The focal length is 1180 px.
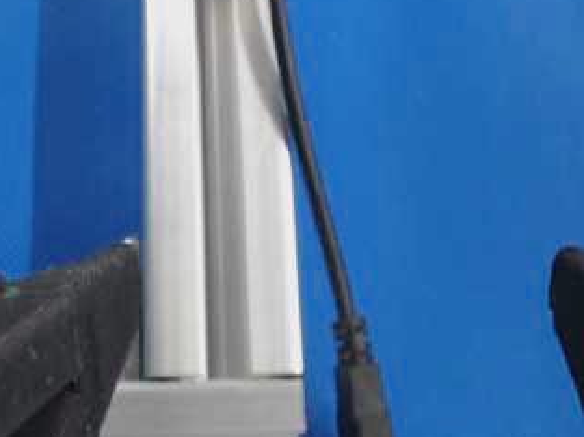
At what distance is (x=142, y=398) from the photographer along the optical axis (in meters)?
0.216

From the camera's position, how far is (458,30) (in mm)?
297

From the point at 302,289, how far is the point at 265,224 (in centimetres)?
3.0

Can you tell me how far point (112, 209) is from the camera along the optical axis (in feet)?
0.856

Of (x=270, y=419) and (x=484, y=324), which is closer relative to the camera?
(x=270, y=419)

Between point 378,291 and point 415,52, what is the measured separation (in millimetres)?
65

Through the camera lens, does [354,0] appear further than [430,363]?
Yes

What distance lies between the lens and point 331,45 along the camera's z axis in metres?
0.288

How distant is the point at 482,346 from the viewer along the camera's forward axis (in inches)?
10.33

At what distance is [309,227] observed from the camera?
10.52 inches

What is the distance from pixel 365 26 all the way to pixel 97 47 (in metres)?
0.066

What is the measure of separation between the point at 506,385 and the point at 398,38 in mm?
90

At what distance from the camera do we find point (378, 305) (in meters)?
0.262

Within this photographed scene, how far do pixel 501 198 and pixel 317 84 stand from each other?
0.051 m

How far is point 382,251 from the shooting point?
0.880 ft

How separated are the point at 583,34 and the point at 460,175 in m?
0.056

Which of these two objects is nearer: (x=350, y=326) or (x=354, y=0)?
(x=350, y=326)

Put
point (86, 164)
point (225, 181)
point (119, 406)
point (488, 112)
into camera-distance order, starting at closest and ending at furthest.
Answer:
point (119, 406) < point (225, 181) < point (86, 164) < point (488, 112)

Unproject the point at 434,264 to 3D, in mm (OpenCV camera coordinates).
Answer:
(32, 11, 269)

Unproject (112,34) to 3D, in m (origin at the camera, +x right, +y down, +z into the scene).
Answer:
(-0.042, -0.043, 0.279)

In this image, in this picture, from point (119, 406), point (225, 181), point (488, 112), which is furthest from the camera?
point (488, 112)

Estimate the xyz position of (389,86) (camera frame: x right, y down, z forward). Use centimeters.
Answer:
(2.4, -3.2, 28.7)

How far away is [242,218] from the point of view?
0.236 meters
